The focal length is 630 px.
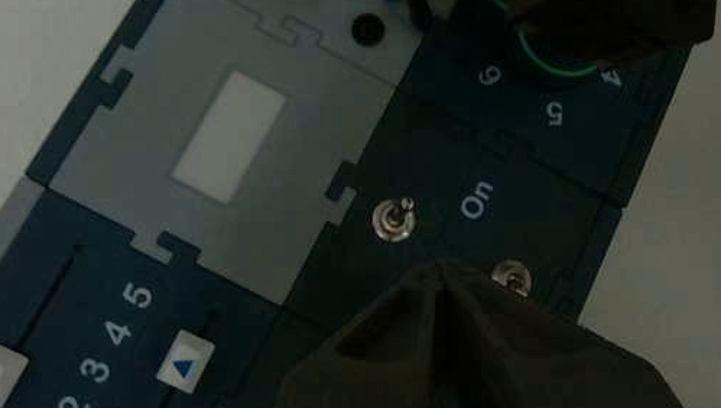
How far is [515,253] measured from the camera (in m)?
0.25

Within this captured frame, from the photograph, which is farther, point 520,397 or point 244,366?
point 244,366

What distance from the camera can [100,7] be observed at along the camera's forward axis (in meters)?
0.26

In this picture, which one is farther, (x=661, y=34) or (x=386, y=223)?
(x=386, y=223)

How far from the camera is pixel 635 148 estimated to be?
0.26 metres

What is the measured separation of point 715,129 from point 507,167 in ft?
0.60

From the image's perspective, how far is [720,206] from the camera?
0.35 m

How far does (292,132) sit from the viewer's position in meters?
0.25

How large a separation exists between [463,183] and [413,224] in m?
0.03

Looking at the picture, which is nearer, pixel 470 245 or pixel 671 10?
pixel 671 10

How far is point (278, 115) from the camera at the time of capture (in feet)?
0.82

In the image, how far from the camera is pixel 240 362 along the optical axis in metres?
0.24

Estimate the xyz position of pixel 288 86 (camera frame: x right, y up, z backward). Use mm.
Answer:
(-29, 48, -252)

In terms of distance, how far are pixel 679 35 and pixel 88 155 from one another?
0.21m

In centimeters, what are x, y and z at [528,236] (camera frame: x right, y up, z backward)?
(6.9, -1.3, -25.3)

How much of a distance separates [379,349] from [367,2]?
196mm

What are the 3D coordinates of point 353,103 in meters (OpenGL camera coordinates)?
(-0.002, 0.041, -0.254)

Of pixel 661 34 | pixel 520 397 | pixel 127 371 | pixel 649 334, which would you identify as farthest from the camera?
pixel 649 334

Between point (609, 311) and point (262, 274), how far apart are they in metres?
0.20

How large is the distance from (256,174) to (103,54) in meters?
0.08

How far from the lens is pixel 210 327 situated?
0.24 meters

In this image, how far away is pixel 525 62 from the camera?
248 mm

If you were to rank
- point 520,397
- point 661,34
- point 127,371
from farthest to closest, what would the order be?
point 127,371, point 661,34, point 520,397
